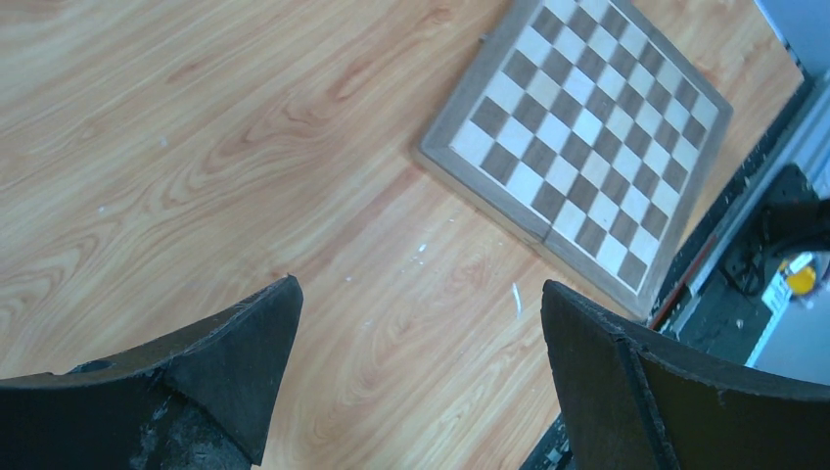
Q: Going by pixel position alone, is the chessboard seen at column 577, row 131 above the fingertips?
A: yes
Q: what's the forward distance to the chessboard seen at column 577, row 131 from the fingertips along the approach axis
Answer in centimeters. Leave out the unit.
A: 26.2
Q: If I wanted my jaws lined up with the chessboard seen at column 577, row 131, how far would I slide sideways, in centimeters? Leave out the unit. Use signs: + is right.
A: +15.3
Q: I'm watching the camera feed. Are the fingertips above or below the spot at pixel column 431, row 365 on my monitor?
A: above
